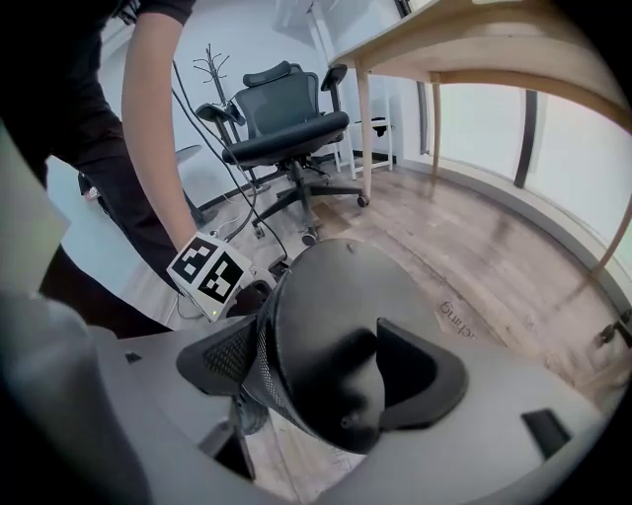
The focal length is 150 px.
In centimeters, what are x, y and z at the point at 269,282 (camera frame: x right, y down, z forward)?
(-9.4, 6.4, 27.9)

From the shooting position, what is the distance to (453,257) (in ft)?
1.38

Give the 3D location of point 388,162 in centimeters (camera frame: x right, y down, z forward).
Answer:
(61.9, -76.4, 112.4)

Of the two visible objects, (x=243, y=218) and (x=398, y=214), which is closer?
(x=398, y=214)

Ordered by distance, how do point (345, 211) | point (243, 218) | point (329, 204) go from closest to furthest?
point (345, 211), point (329, 204), point (243, 218)

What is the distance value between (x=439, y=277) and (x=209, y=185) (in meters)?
2.31

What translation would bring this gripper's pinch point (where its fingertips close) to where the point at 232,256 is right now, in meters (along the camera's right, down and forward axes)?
(-0.097, -0.044, 0.063)

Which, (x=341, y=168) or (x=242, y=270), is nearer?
(x=242, y=270)

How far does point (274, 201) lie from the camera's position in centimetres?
122.4

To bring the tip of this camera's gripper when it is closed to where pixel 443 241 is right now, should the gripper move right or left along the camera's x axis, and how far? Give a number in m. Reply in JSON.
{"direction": "right", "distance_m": 0.502}

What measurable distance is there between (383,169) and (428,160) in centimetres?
40.0

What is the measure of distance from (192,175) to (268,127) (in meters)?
1.44

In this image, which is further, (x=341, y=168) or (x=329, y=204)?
(x=341, y=168)

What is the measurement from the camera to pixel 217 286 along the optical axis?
0.508ft

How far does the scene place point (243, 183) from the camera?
5.678ft

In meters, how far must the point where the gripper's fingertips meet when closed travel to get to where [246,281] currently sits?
0.13

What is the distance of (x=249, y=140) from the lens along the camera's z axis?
426 mm

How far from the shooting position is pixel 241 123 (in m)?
1.11

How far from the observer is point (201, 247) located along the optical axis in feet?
0.50

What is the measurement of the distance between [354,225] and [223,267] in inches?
24.69

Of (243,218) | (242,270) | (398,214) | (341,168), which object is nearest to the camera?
(242,270)

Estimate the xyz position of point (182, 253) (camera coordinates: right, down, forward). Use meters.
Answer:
(-0.167, 0.005, 0.148)

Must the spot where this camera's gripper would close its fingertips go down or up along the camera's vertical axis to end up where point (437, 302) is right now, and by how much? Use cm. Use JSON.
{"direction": "down", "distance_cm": 9.6}

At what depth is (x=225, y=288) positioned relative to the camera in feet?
0.55

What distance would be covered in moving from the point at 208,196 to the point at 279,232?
1587 millimetres

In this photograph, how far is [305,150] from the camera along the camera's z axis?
534 millimetres

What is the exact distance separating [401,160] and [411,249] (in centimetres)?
113.1
